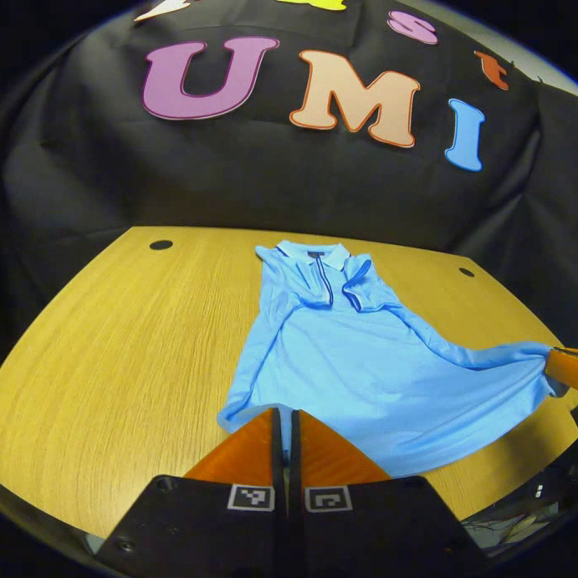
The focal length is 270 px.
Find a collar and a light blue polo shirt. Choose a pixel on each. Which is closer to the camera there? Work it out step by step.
Collar: at (295, 252), depth ≈ 54.9 cm
Light blue polo shirt: at (344, 360), depth ≈ 32.3 cm
Compare the depths: 32.3 < 54.9
Answer: light blue polo shirt
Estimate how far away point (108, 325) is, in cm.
30.9
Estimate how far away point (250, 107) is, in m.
0.431
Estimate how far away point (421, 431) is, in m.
0.224
